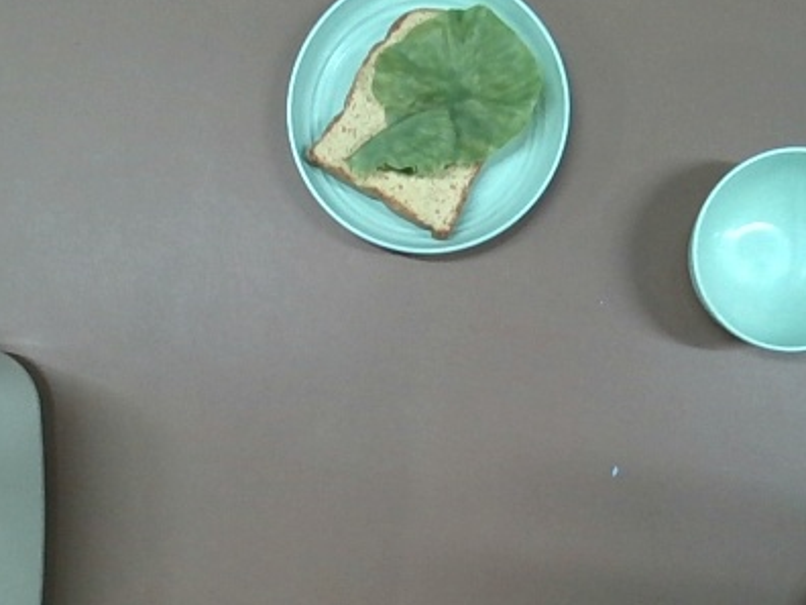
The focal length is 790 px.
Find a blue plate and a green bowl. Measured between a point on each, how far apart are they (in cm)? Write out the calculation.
Blue plate: pixel (357, 21), depth ≈ 55.9 cm
Green bowl: pixel (792, 241), depth ≈ 55.6 cm
Offset in the image plane ≈ 34.7 cm
Depth offset = 55.9 - 55.6 = 0.3 cm
Distance = sqrt(offset in the image plane^2 + depth offset^2) = sqrt(34.7^2 + 0.3^2) = 34.7 cm
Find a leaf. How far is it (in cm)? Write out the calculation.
Pixel: (461, 74)
Edges: (351, 164), (522, 42)
Size in the image = sqrt((522 - 351)^2 + (164 - 42)^2) = 210 px
Real size ≈ 14.5 cm
Distance from the camera = focal length * real size / size in the image = 790 * 14.5 / 210 = 54.5 cm
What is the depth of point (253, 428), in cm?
59.3
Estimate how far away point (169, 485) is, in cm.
59.8
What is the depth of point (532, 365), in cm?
58.2
